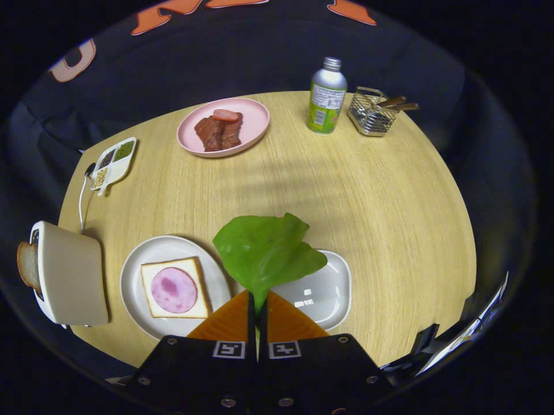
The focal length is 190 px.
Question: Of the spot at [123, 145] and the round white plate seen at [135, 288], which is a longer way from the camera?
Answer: spot at [123, 145]

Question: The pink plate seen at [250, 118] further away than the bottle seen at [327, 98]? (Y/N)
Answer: Y.

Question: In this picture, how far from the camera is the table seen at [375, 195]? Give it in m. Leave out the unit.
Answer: 0.303

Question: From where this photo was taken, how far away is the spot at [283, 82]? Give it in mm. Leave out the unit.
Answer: 485

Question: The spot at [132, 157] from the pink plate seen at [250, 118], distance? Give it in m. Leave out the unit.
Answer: 0.325

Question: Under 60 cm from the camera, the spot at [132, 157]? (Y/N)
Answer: Y.

